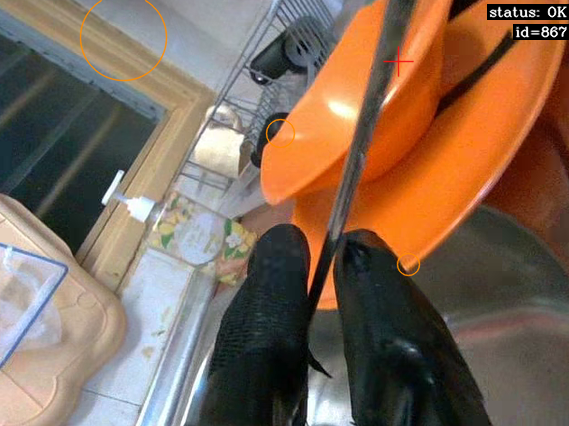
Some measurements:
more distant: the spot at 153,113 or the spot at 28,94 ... The spot at 153,113
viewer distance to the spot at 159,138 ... 674 mm
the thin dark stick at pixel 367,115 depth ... 73 mm
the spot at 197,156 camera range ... 551 mm
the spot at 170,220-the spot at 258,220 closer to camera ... The spot at 170,220
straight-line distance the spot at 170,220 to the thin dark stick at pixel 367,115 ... 386 mm
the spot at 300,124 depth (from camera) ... 338 mm
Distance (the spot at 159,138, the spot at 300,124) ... 419 mm
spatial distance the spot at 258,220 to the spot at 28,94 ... 472 mm
